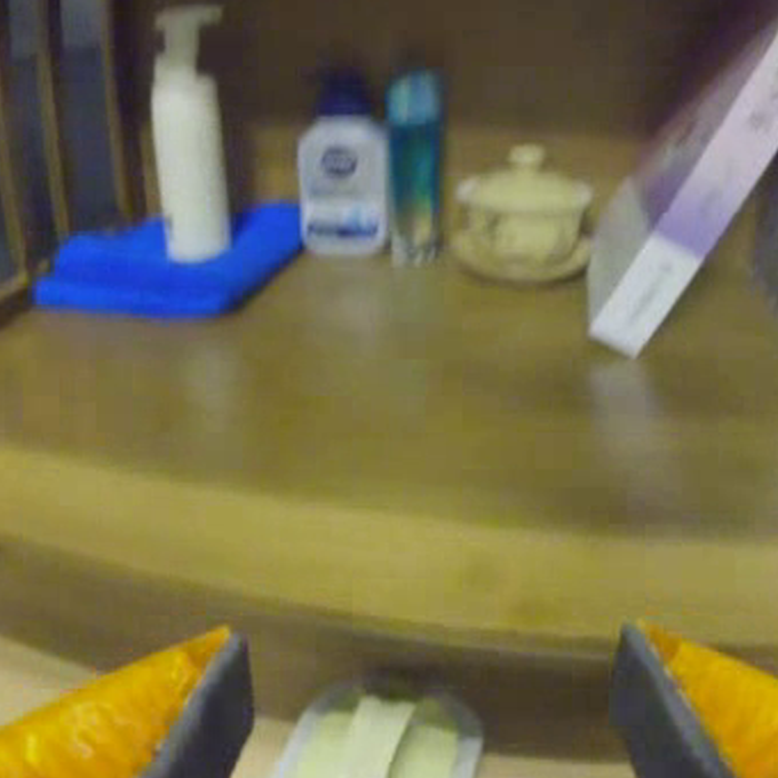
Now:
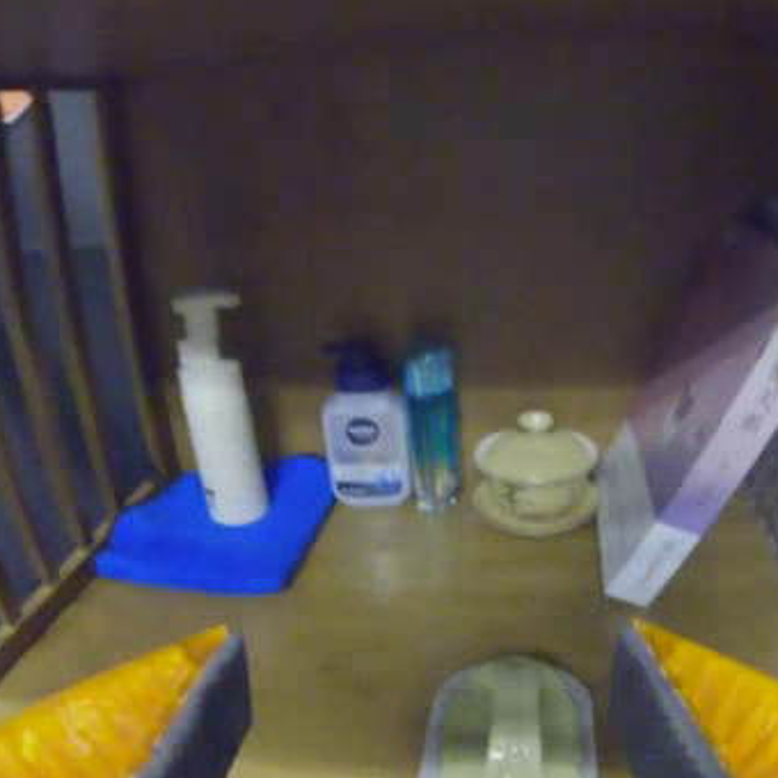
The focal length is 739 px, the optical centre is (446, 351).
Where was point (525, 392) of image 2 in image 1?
[518, 133]
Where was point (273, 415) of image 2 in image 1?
[248, 154]
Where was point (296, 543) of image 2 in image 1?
[253, 273]
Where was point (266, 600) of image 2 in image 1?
[210, 323]
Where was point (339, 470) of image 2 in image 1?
[311, 209]
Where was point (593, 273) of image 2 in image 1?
[598, 19]
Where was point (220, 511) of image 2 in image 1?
[178, 244]
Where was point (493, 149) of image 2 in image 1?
out of view
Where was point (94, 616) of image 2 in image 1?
[24, 343]
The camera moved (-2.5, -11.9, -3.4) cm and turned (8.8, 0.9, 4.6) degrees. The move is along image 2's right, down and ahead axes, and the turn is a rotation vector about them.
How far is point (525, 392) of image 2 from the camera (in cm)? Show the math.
Same point in image 1: (518, 133)
Lens distortion: too large to triangulate
Estimated depth ≈ 51.5 cm
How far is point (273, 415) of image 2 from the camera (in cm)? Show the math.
Same point in image 1: (248, 154)
Lens distortion: too large to triangulate
Estimated depth ≈ 55.3 cm
